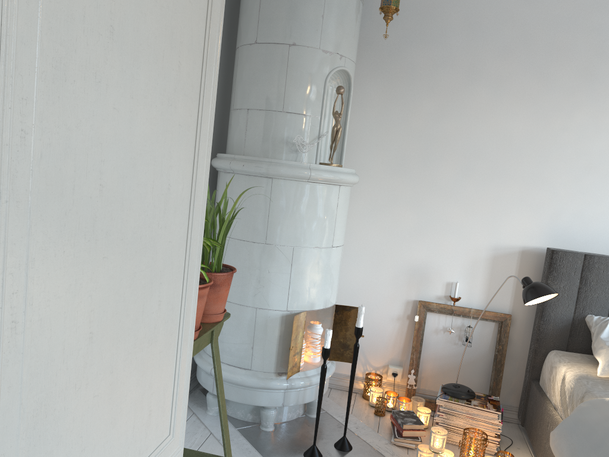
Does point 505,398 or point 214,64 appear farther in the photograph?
point 505,398

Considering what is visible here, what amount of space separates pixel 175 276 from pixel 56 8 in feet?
1.45

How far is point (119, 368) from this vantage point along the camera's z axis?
2.31 feet

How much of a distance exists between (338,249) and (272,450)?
3.34 ft

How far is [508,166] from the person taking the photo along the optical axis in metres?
2.98

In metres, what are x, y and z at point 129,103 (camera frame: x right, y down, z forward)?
(-0.21, -0.16, 0.64)

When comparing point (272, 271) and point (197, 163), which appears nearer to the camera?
point (197, 163)

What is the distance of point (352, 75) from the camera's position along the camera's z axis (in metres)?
2.67

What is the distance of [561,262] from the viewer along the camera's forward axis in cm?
282

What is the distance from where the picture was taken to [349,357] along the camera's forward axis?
284 cm

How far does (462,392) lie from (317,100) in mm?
1674

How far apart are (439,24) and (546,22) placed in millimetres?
565

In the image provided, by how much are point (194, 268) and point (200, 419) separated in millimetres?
2006

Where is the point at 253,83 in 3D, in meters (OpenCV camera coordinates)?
(-0.24, -0.74, 2.51)

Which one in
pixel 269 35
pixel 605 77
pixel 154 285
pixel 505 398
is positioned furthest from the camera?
pixel 505 398

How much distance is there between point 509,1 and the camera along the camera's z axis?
2891mm

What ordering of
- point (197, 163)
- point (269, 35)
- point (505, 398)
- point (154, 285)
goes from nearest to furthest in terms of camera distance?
point (154, 285)
point (197, 163)
point (269, 35)
point (505, 398)

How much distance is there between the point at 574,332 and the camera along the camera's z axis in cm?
284

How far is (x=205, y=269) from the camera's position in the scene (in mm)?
1737

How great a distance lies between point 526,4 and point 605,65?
1.76 ft

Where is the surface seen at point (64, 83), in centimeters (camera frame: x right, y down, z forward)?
(-23, -15, 52)

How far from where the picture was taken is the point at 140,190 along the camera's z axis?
690 mm
